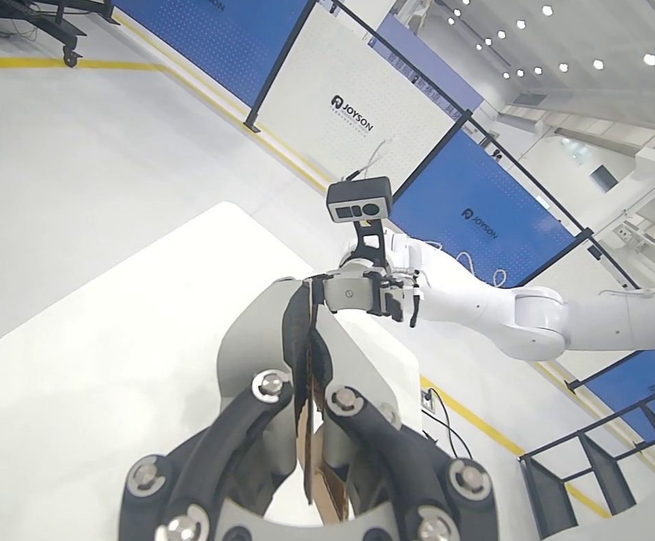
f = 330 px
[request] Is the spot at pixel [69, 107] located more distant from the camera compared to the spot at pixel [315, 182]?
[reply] no
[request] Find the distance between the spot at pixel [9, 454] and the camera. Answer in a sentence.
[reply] The distance from the camera to the spot at pixel [9, 454] is 0.23 meters.
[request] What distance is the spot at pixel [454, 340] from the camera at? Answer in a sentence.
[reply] In camera coordinates, the spot at pixel [454, 340] has a depth of 2.49 meters.
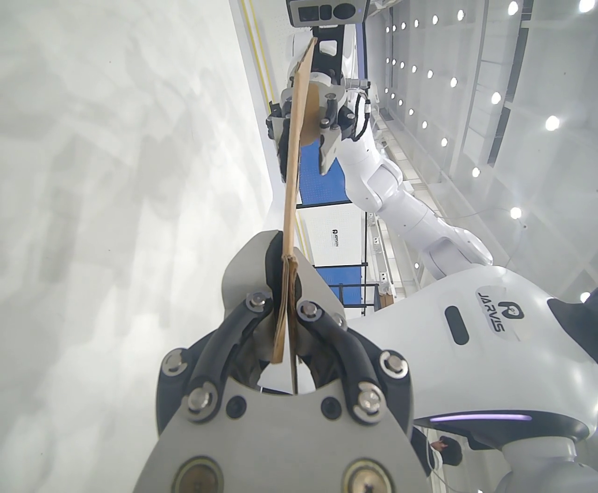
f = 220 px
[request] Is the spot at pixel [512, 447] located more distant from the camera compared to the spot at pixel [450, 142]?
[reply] no
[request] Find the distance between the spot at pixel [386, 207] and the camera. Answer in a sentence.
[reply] The distance from the camera to the spot at pixel [386, 207] is 0.49 meters.
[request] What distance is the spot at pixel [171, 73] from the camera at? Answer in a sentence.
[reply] In camera coordinates, the spot at pixel [171, 73] has a depth of 0.29 meters.
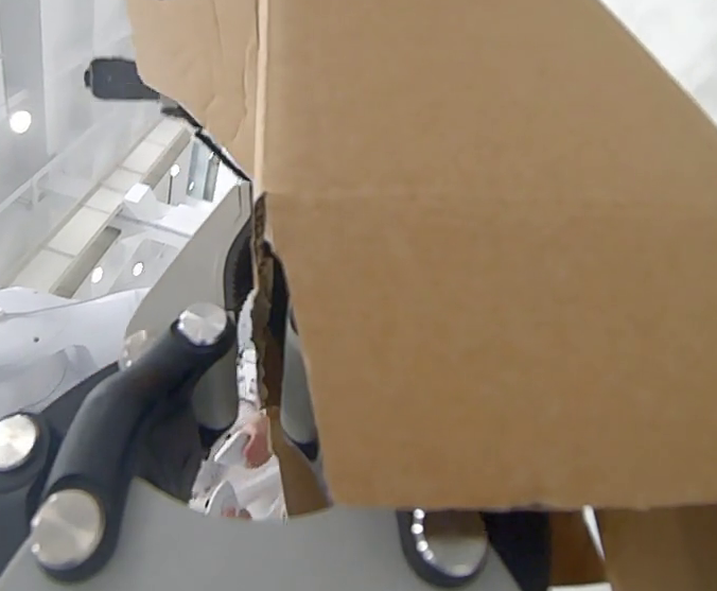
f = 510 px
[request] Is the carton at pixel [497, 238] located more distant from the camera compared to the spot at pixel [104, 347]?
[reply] no
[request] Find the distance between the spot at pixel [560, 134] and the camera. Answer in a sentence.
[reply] The distance from the camera to the spot at pixel [560, 134] is 0.08 meters.
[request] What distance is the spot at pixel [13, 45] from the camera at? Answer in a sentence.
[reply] In camera coordinates, the spot at pixel [13, 45] has a depth of 4.02 meters.
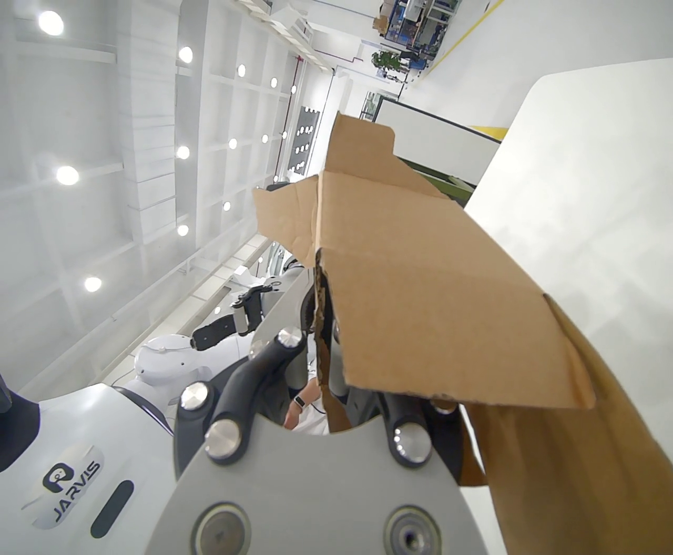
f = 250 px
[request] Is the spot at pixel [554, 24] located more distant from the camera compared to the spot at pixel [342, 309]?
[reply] yes
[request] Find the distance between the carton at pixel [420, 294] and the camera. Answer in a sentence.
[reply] The distance from the camera to the carton at pixel [420, 294] is 0.08 meters.
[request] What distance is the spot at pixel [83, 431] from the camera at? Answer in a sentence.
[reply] In camera coordinates, the spot at pixel [83, 431] has a depth of 0.32 meters.
